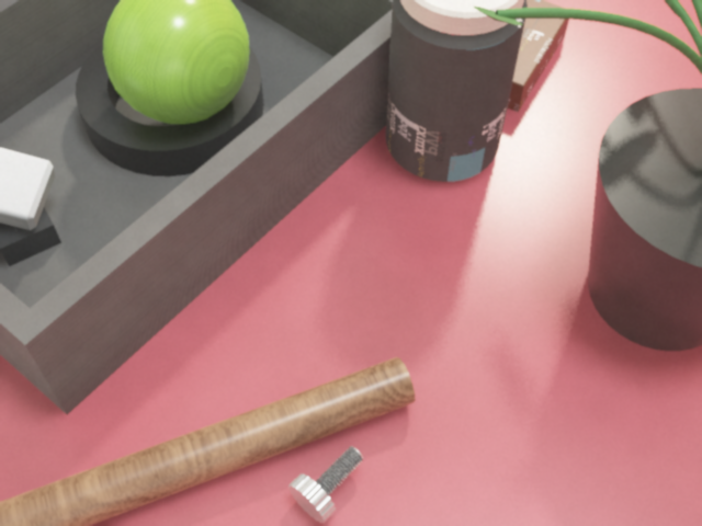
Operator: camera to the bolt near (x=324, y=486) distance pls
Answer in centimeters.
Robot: 43.8 centimetres.
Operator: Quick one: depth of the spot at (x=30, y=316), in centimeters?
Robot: 42.2 centimetres.
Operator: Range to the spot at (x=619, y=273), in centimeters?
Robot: 45.6 centimetres.
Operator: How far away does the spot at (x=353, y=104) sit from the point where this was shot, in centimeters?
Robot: 53.7 centimetres.
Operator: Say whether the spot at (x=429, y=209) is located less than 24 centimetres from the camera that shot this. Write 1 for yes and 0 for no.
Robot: 0
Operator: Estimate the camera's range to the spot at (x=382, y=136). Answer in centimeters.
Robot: 58.3 centimetres.
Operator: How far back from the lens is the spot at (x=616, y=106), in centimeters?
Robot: 59.8 centimetres.
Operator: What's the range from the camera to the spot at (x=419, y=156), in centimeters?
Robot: 54.2 centimetres.
